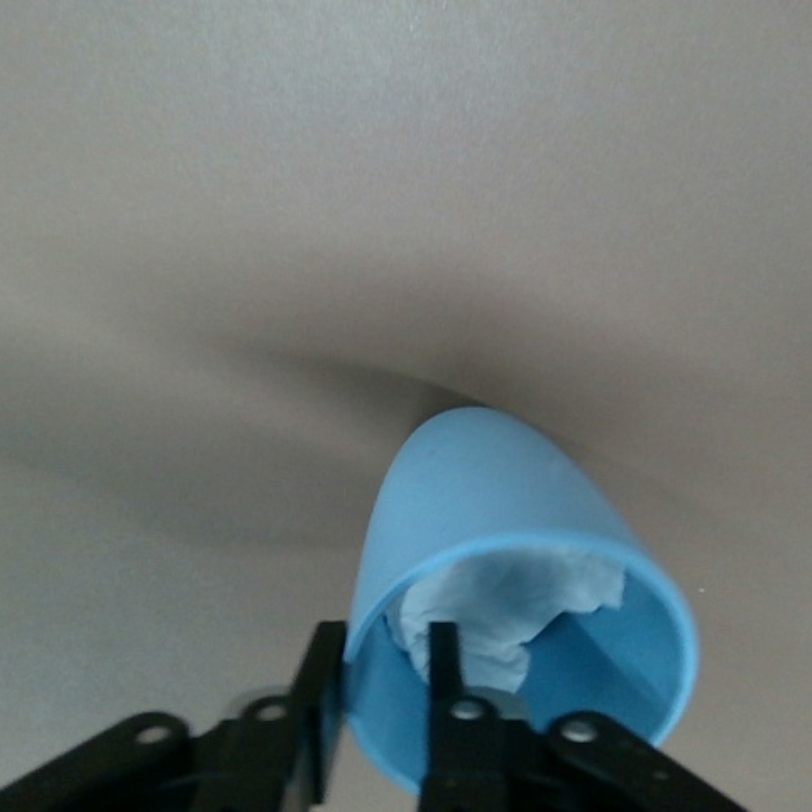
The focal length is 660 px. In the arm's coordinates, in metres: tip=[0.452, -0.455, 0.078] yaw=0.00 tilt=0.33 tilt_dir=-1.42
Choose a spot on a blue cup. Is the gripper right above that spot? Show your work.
Blue cup: pixel (476, 486)
Going straight down, the gripper lands at: (385, 661)
Error right in the image ≈ 0.023 m
Error up in the image ≈ 0.042 m
Image right, in the arm's axes = (cos(yaw), sin(yaw)) = (cos(0.00), sin(0.00)) = (1.000, 0.000)
Image up, in the arm's axes = (-sin(yaw), cos(yaw)) = (0.000, 1.000)
Move = error right * image right + error up * image up = 0.023 * (1.000, 0.000) + 0.042 * (0.000, 1.000) = (0.023, 0.042) m
Target = tip + move = (0.452, -0.455) + (0.023, 0.042) = (0.475, -0.413) m
Distance to move = sqrt(0.023^2 + 0.042^2) = 0.048 m
Lined up (within 0.02 m)? 0.048 >= 0.02, so no
